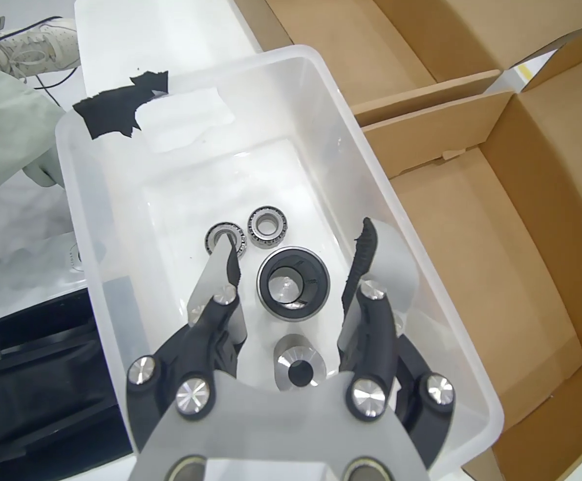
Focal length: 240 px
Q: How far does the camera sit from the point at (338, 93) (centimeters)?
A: 16.5 cm
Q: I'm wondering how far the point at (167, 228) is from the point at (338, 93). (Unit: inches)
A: 7.6 in
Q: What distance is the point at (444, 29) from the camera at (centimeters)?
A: 25.7 cm
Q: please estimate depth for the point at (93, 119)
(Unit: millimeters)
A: 150 mm
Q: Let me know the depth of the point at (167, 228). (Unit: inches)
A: 9.0 in
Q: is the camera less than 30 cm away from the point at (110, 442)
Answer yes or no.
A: no
